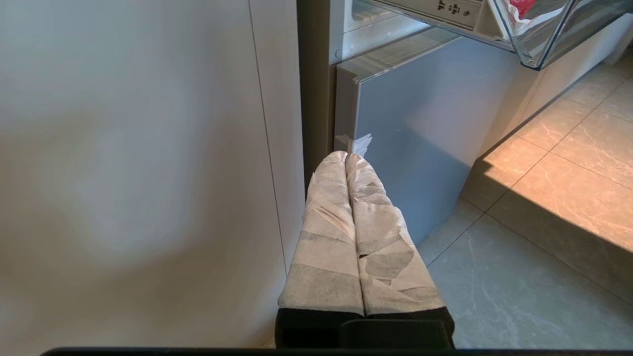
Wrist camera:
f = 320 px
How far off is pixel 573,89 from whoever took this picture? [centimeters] Roughly 189.0 cm from the viewpoint.
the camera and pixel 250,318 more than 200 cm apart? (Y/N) N
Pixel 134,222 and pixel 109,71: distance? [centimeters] Looks like 19.4 cm.
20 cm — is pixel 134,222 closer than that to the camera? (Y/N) N
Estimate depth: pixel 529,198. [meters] Its depth is about 1.298 m.
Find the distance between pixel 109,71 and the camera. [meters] Looks like 0.297 m.
